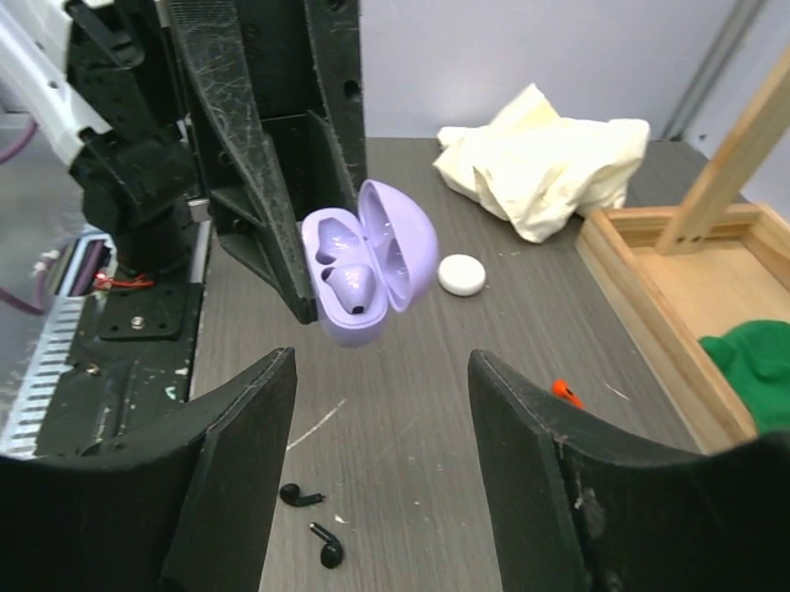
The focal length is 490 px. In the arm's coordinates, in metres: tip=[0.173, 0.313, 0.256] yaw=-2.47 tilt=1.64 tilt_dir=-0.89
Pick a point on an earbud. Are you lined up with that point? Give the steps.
Earbud: pixel (333, 554)
Spot straight below the gripper: (339, 574)
Offset right in the image ≈ -0.005 m
Offset up in the image ≈ 0.011 m
Image right, in the arm's axes = (cos(yaw), sin(yaw)) = (cos(-2.47), sin(-2.47)) = (-0.783, -0.622)
Image up, in the arm's axes = (-sin(yaw), cos(yaw)) = (0.622, -0.783)
Move = offset right · image right + offset up · image up = -0.005 · (-0.783, -0.622) + 0.011 · (0.622, -0.783) = (0.011, -0.006) m
New position = tip + move = (0.173, 0.313) + (0.011, -0.006) = (0.184, 0.307) m
Length of the move = √(0.011² + (-0.006)²) = 0.013 m
Lined up (within 0.02 m)? 0.013 < 0.02, so yes
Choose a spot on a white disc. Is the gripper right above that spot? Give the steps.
White disc: pixel (462, 274)
Spot straight below the gripper: (339, 574)
Offset right in the image ≈ 0.103 m
Offset up in the image ≈ 0.271 m
Image right, in the arm's axes = (cos(yaw), sin(yaw)) = (cos(-2.47), sin(-2.47)) = (-0.783, -0.622)
Image up, in the arm's axes = (-sin(yaw), cos(yaw)) = (0.622, -0.783)
Move = offset right · image right + offset up · image up = 0.103 · (-0.783, -0.622) + 0.271 · (0.622, -0.783) = (0.088, -0.276) m
New position = tip + move = (0.173, 0.313) + (0.088, -0.276) = (0.261, 0.037) m
Length of the move = √(0.088² + (-0.276)²) = 0.290 m
Lined up (within 0.02 m)? 0.290 ≥ 0.02, so no
